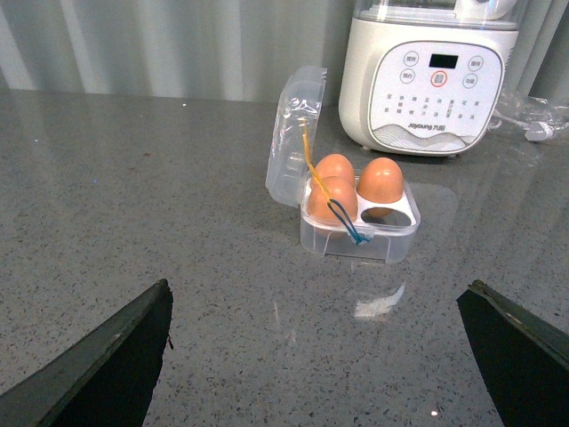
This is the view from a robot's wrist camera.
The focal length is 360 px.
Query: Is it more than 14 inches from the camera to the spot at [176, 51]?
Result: Yes.
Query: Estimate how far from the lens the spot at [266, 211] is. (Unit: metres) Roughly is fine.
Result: 0.36
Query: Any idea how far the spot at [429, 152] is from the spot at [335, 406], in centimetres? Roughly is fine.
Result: 37
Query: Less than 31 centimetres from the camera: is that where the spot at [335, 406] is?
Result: Yes.
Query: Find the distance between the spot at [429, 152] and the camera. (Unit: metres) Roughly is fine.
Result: 0.46
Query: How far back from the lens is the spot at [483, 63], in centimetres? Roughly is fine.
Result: 40
